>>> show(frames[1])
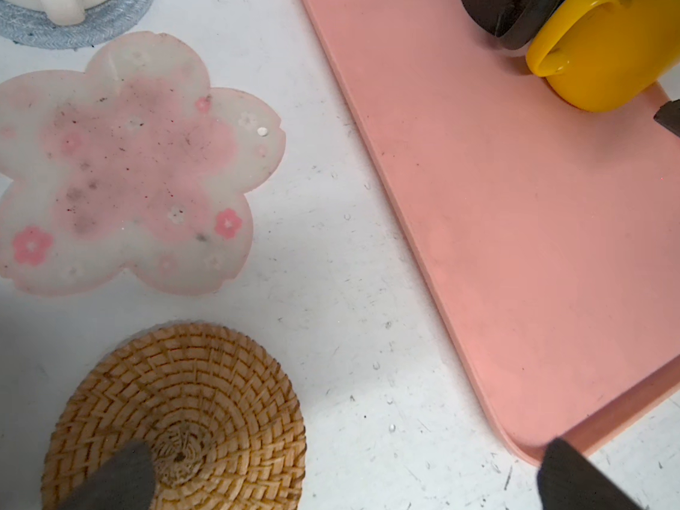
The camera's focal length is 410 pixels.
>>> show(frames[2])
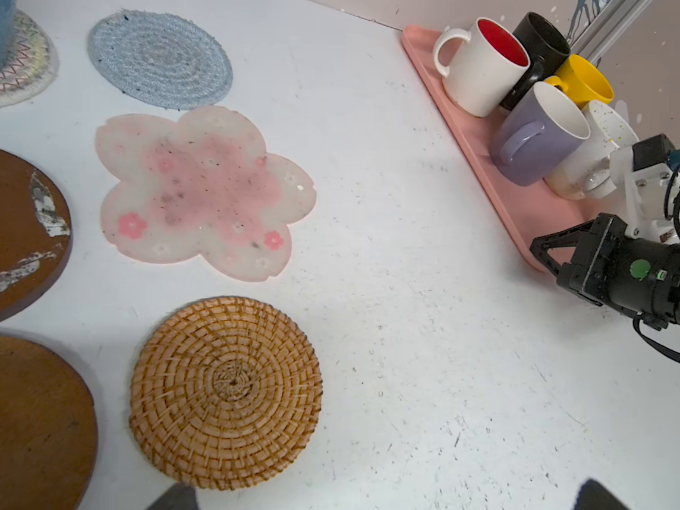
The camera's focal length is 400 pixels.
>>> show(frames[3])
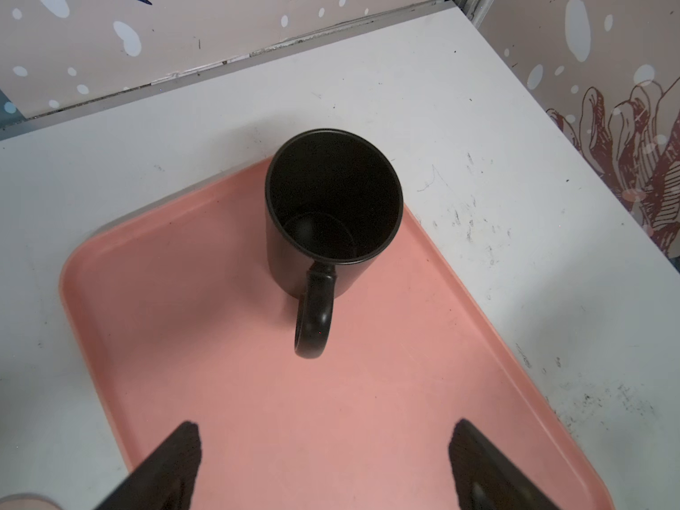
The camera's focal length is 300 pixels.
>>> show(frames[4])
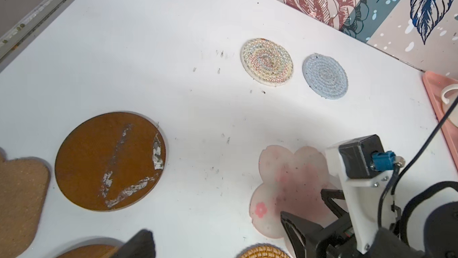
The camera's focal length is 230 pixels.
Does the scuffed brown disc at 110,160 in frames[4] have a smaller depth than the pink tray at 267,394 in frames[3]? No
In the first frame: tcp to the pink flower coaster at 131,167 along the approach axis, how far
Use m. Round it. 0.15 m
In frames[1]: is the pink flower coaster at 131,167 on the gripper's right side No
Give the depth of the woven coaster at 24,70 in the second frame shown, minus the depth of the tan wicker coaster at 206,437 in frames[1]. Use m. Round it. 0.09 m
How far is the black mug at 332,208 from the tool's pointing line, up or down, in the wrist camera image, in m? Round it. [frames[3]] Up: 0.01 m
